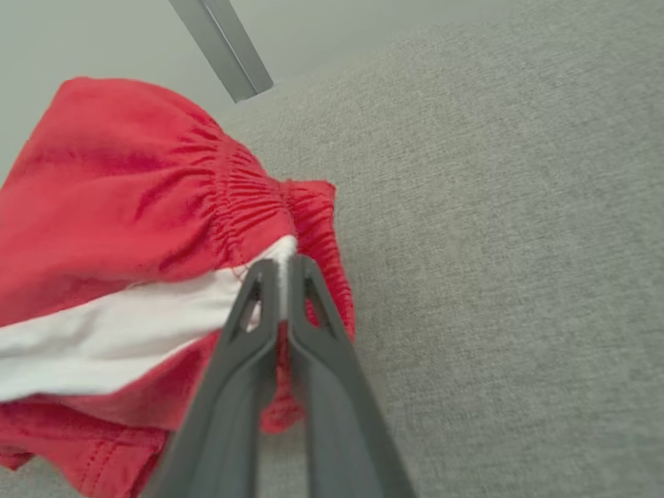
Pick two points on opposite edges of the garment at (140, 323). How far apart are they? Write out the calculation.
Actual size ≈ 12.7 cm
Edge pixels: (60, 468), (239, 145)
Size in pixels = √((239 - 60)² + (468 - 145)²) = 369 px
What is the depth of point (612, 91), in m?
0.19
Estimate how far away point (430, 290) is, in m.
0.17
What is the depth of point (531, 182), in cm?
17.8
